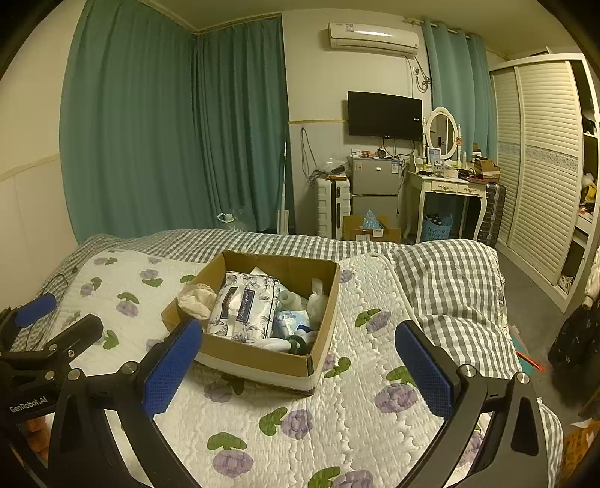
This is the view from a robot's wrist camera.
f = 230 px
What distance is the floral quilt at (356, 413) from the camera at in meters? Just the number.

0.21

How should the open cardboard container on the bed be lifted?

It should be supported from opposite sides and kept level so that its contents do not spill.

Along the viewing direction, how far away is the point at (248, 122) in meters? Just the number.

1.98

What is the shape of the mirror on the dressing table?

It is oval.

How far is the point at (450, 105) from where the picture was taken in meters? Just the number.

1.58

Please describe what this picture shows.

The picture shows a bedroom in which an open cardboard box of assorted items rests on a bed with a floral quilt, with robotic grippers in the foreground and curtains, a television and a wardrobe behind.

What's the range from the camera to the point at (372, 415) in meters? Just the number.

0.20

